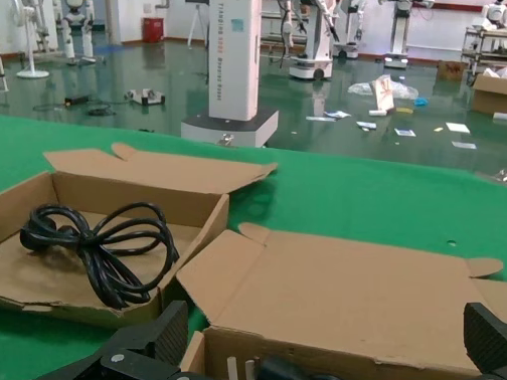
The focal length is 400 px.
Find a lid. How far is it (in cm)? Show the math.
Location: (174, 171)
Opposite edges: (44, 152), (259, 180)
Apparent span = √((259 - 44)² + (180 - 152)²) = 217 px
Physical span ≈ 31.5 cm
Distance = focal length × physical span / apparent span = 400 × 31.5 / 217 = 58.1 cm
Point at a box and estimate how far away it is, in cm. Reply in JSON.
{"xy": [94, 181], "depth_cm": 51.5}
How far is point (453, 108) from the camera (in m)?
4.61
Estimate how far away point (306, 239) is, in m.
0.49
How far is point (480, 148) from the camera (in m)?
3.34
